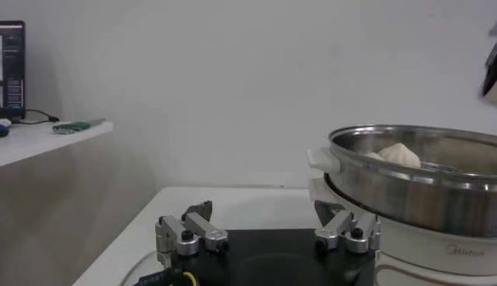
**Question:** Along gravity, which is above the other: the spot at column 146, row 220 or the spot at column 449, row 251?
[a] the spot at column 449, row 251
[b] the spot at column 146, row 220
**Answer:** a

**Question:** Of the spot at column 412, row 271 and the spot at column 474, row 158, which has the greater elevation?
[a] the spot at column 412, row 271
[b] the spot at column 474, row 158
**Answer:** b

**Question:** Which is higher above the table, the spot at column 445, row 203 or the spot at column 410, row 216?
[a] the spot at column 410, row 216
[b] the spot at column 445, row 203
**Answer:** b

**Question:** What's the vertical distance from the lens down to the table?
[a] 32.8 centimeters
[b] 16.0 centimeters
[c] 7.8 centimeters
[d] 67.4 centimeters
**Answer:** a

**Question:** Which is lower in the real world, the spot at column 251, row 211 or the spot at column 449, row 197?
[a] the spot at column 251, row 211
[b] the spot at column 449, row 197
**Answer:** a

